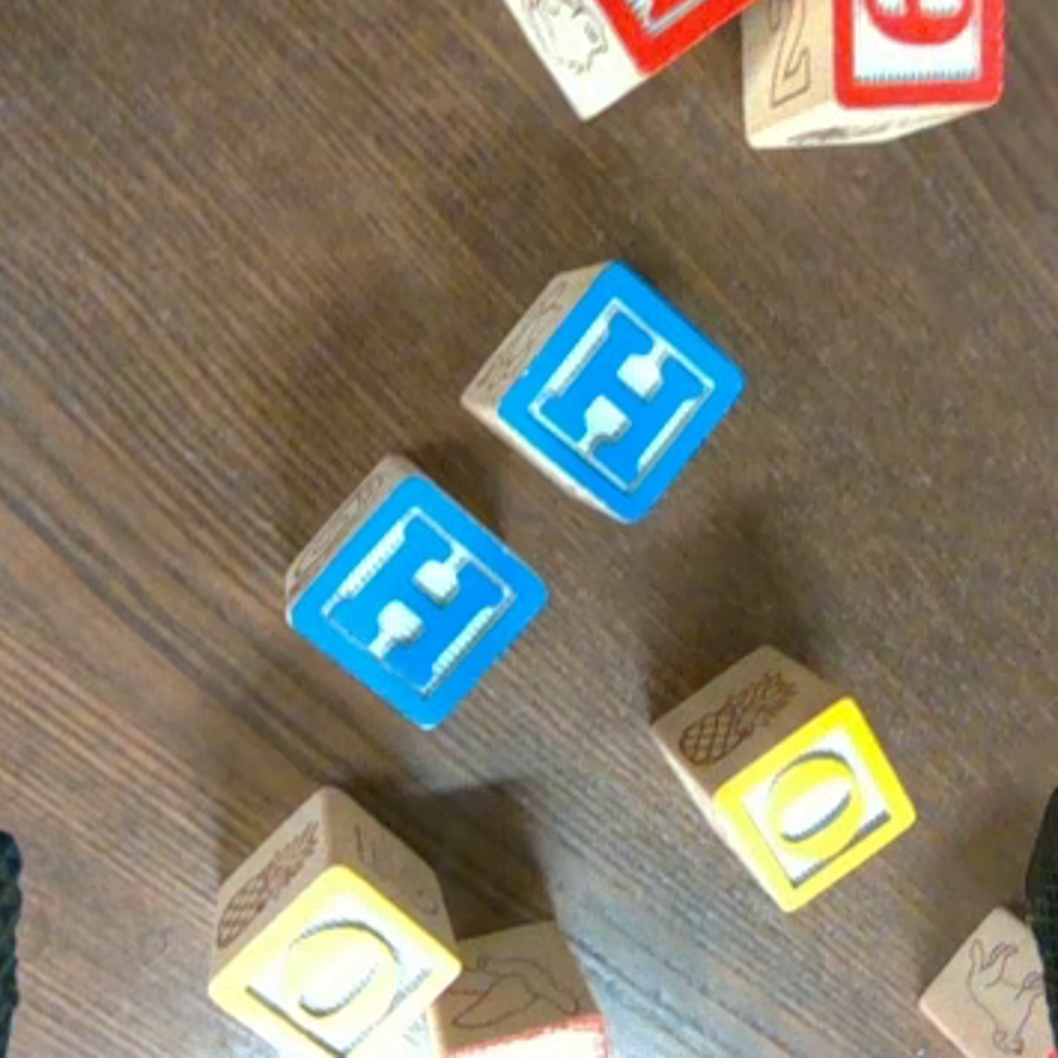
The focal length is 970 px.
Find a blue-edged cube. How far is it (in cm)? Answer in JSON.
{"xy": [415, 597], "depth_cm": 14.9}
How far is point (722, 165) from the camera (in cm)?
17.7
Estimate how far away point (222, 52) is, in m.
0.157
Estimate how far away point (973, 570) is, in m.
0.203
